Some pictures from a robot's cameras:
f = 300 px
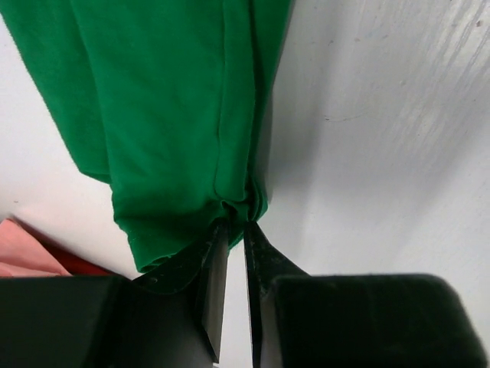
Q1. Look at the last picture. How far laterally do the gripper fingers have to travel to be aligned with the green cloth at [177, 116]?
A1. Probably 22 millimeters to the left.

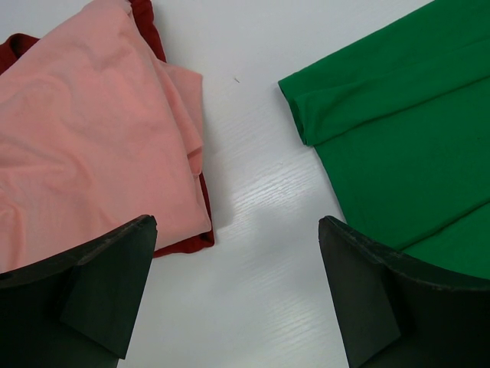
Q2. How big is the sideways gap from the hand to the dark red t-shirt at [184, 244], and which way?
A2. 52 millimeters to the left or so.

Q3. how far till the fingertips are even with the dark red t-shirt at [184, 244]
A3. That'd be 51 millimeters.

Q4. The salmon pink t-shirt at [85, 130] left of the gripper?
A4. yes

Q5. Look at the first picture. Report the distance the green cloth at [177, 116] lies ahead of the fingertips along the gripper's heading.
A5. Approximately 17 millimeters.

